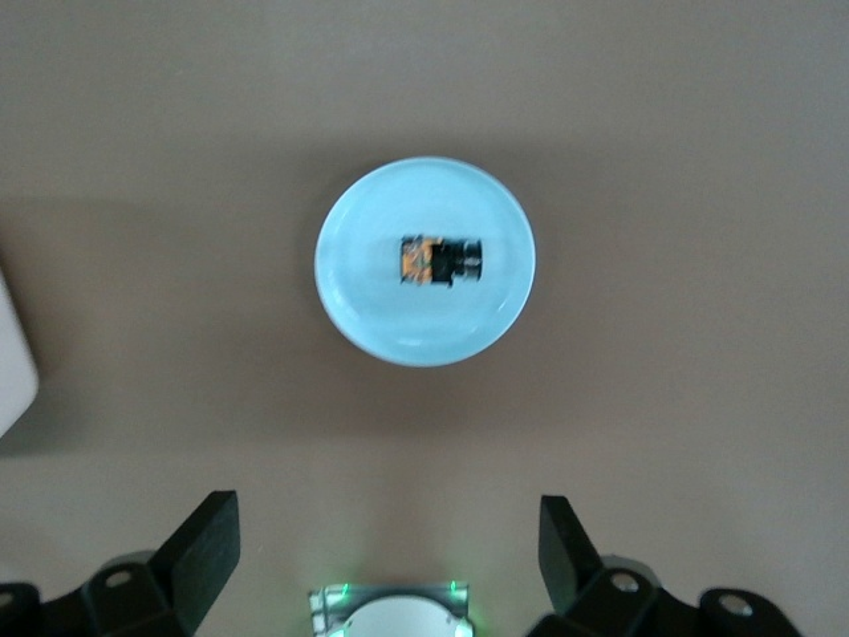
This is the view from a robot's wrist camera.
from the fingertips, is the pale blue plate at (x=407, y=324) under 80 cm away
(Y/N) Y
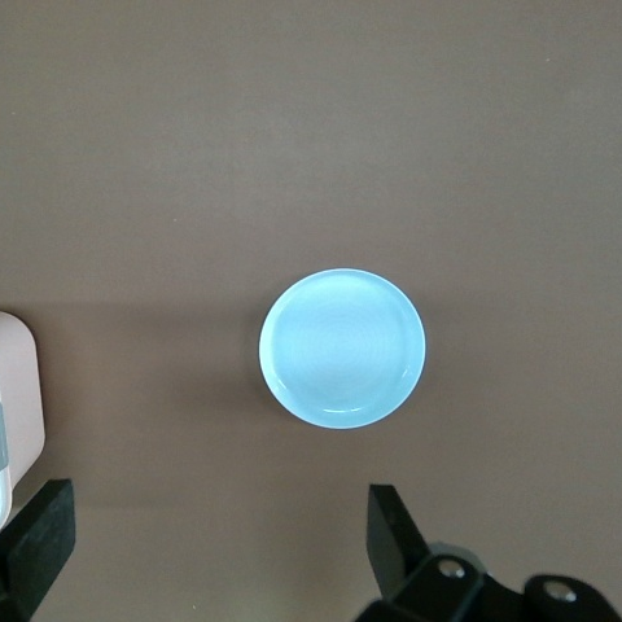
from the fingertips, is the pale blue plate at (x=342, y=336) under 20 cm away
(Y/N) N
